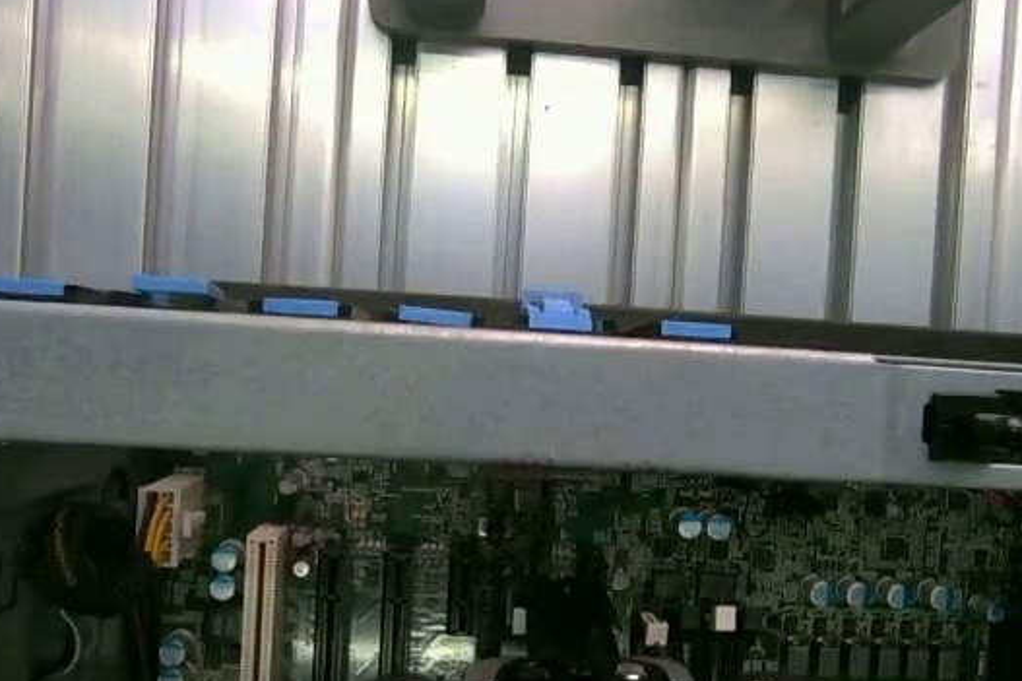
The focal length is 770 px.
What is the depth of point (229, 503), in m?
0.238
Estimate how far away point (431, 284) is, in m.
0.260
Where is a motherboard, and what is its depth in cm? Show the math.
Position in the image: (871, 592)
Opposite edges: (163, 605), (1017, 605)
Apparent size = 1017 - 163 = 854 px
Real size ~ 27.9 cm
Distance = focal length * real size / apparent size = 770 * 27.9 / 854 = 25.2 cm
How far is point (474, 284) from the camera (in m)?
0.261
